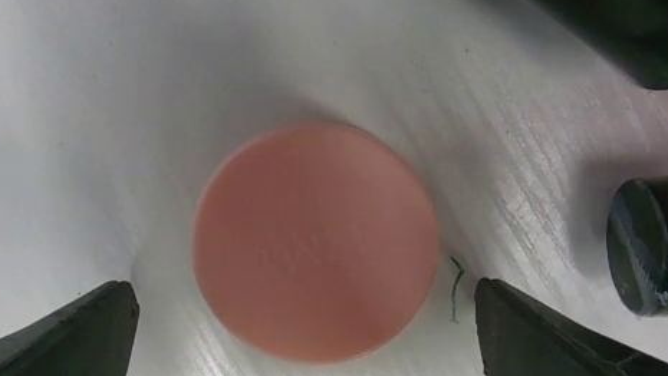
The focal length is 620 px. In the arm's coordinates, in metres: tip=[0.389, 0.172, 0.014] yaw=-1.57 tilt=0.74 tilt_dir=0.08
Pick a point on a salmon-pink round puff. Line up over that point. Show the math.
Salmon-pink round puff: pixel (316, 250)
Spot straight below the gripper: (300, 292)
Offset right in the image ≈ 0.004 m
Offset up in the image ≈ 0.013 m
Image right, in the arm's axes = (cos(yaw), sin(yaw)) = (cos(-1.57), sin(-1.57)) = (0.001, -1.000)
Image up, in the arm's axes = (-sin(yaw), cos(yaw)) = (1.000, 0.001)
Move = offset right × image right + offset up × image up = 0.004 × (0.001, -1.000) + 0.013 × (1.000, 0.001) = (0.013, -0.004) m
Target = tip + move = (0.389, 0.172) + (0.013, -0.004) = (0.402, 0.168) m
Distance to move = √(0.013² + (-0.004)²) = 0.014 m
Lined up already (within 0.02 m)? 0.014 < 0.02, so yes
